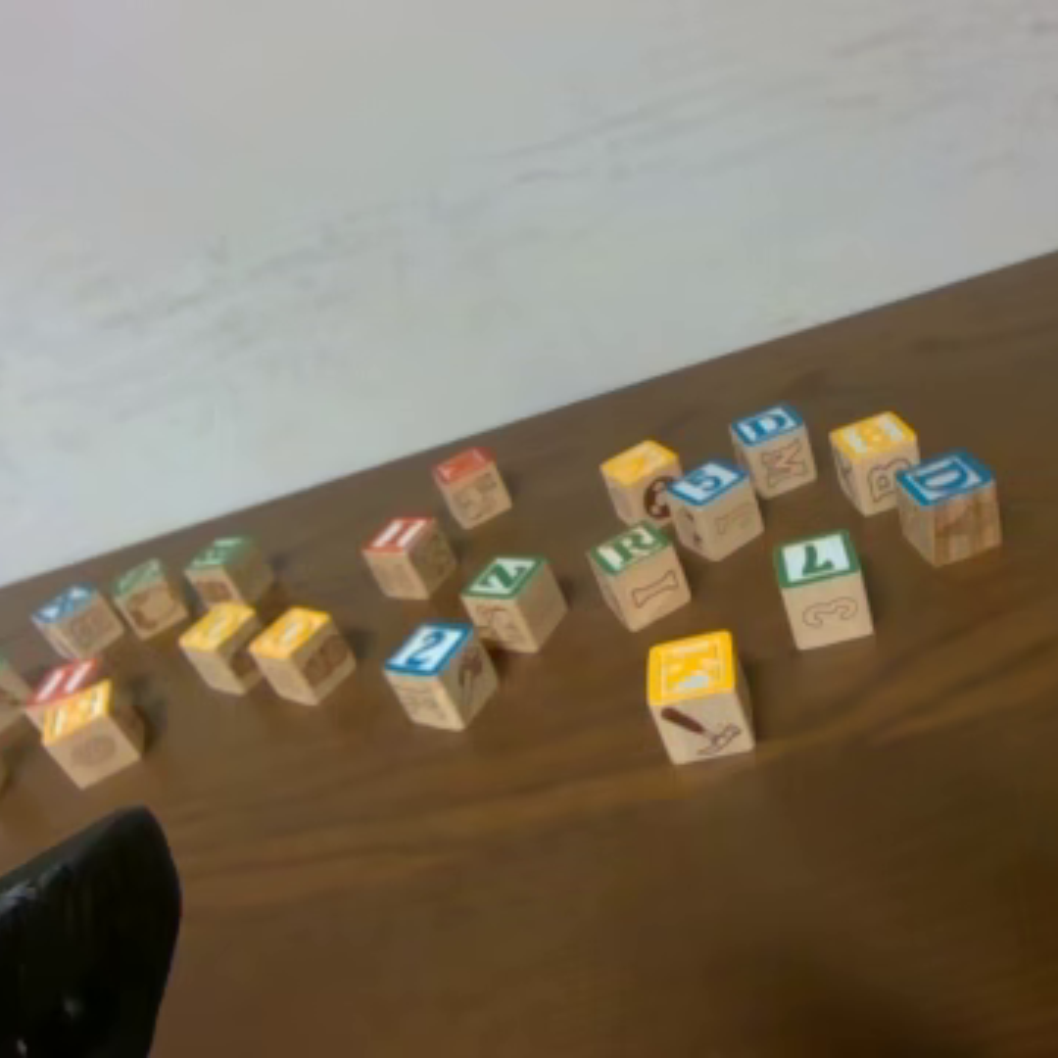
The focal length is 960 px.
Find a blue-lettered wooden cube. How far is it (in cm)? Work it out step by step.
Location: (947, 486)
Endpoints: (940, 455), (958, 560)
Size in the image = √((958 − 940)² + (560 − 455)²) = 107 px
Physical size ≈ 4.2 cm
Depth = focal length × physical size ÷ size in the image = 960 × 4.2 ÷ 107 = 37.7 cm
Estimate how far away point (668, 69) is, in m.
0.535
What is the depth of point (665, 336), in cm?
61.3
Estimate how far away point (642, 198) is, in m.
0.569
